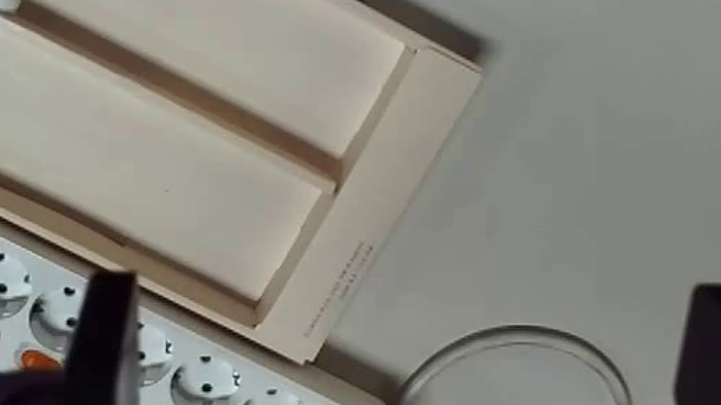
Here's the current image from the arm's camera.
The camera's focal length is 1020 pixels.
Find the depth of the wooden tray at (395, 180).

about 54 centimeters

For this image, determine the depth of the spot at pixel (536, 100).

about 55 centimeters

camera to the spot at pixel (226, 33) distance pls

about 51 centimeters

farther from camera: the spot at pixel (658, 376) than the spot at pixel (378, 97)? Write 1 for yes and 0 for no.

1

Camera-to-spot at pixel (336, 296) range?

about 55 centimeters

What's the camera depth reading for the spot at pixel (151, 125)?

about 52 centimeters

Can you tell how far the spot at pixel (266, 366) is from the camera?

about 55 centimeters

